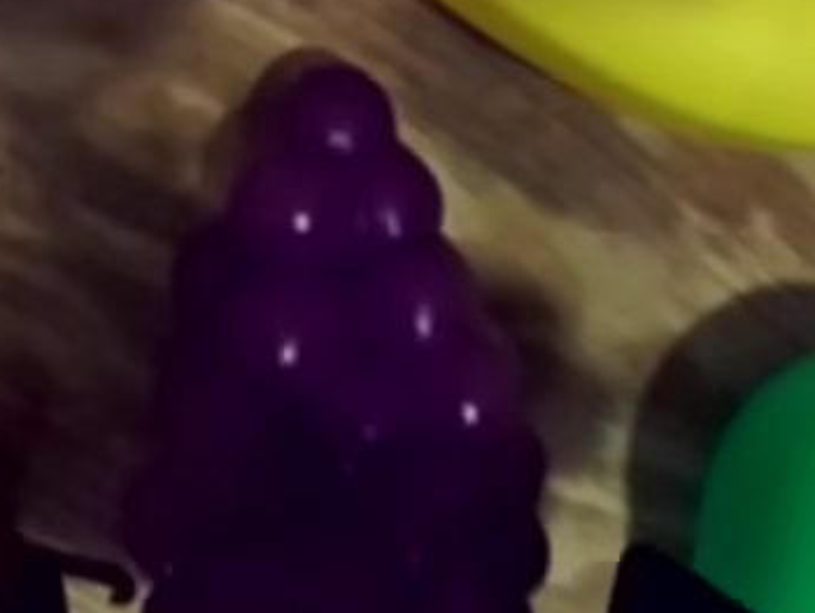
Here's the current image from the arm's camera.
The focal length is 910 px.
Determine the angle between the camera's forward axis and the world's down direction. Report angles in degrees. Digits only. 19
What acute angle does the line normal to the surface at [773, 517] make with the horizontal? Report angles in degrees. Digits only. 18
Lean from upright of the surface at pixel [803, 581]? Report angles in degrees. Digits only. 42
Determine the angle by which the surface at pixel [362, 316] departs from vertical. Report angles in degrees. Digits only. 58
